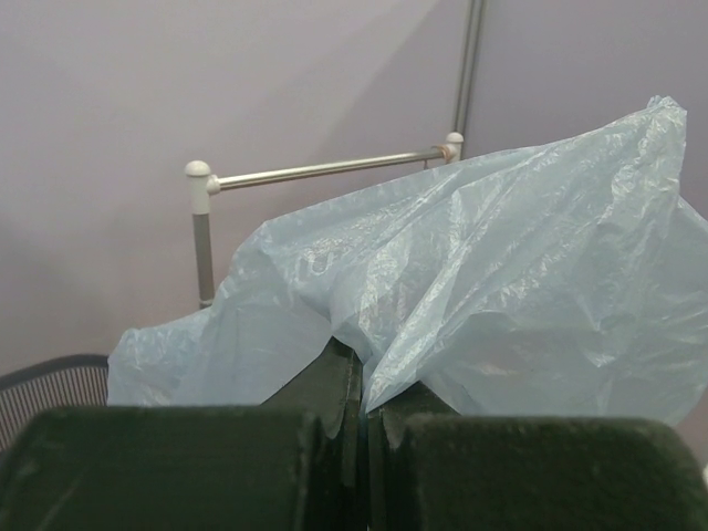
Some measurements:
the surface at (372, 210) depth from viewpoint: 14.1 centimetres.
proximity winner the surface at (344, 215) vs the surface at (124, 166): The surface at (344, 215).
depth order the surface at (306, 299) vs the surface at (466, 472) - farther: The surface at (306, 299).
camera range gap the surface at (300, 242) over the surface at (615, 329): 3.5 centimetres.
